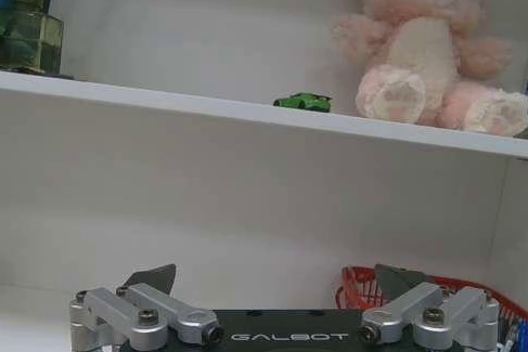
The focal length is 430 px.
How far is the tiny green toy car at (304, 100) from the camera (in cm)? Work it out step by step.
Real size ≈ 6.0 cm
Edges: (283, 98), (330, 104)
Size in pixels = √((330 − 283)² + (104 − 98)²) = 47 px
Depth = focal length × real size ÷ size in pixels = 430 × 6.0 ÷ 47 = 54.9 cm
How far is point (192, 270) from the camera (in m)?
0.73
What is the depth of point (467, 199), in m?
0.71
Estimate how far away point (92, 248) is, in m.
0.72
